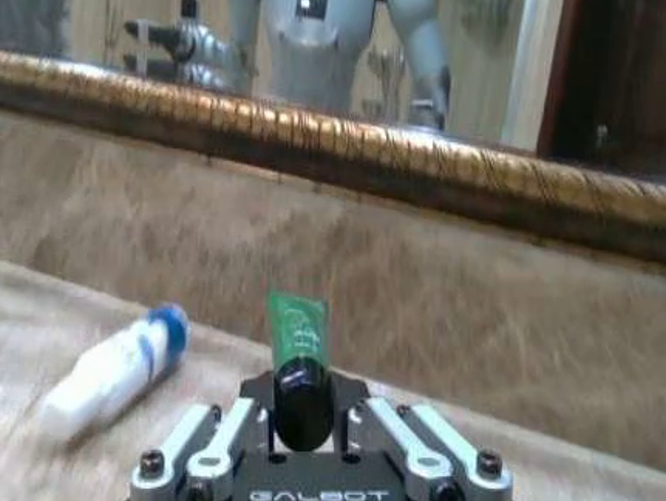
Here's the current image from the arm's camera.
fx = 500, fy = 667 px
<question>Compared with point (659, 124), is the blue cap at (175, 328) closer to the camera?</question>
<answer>yes</answer>
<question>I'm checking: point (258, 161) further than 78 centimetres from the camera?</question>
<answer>no</answer>
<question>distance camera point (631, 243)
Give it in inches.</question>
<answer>~16.8 inches</answer>
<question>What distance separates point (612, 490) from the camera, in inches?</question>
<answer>~16.5 inches</answer>
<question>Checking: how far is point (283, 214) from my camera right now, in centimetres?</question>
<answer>~47.1 centimetres</answer>
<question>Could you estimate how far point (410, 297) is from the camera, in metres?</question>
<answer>~0.464 metres</answer>
